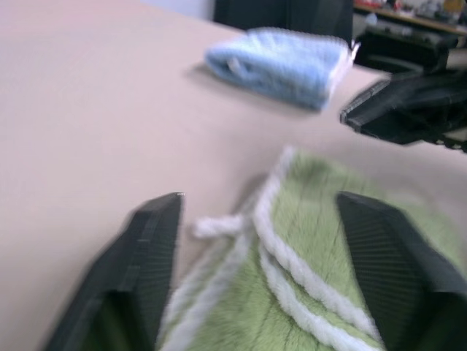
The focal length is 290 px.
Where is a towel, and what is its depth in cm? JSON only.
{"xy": [295, 67], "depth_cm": 32.7}
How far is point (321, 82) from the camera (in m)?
0.32
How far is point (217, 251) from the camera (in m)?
0.16
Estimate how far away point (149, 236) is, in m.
0.07
